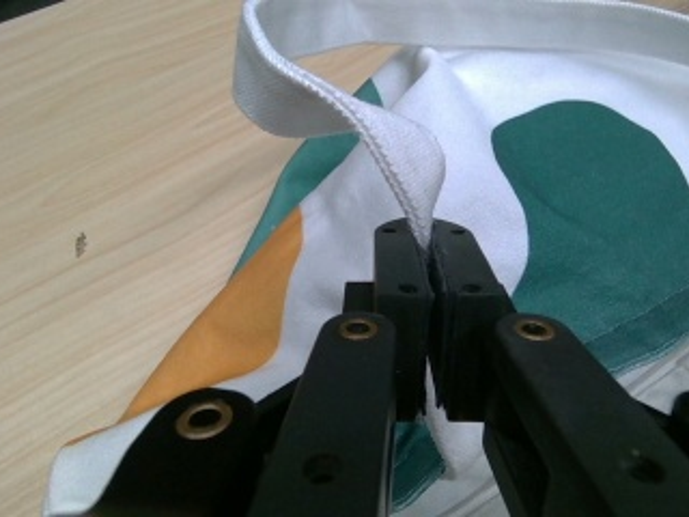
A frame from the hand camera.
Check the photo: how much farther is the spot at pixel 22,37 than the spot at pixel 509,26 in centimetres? About 15.2 centimetres further away.
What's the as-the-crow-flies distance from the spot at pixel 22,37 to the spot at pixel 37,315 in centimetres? About 23.0 centimetres.
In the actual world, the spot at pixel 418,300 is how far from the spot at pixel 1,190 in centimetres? About 30.6 centimetres, straight-line.
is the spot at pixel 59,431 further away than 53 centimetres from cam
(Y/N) N
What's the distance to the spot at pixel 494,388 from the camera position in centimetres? Approximately 7.8 centimetres.
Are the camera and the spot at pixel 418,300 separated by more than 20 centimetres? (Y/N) N
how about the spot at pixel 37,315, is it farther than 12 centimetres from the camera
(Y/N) Y
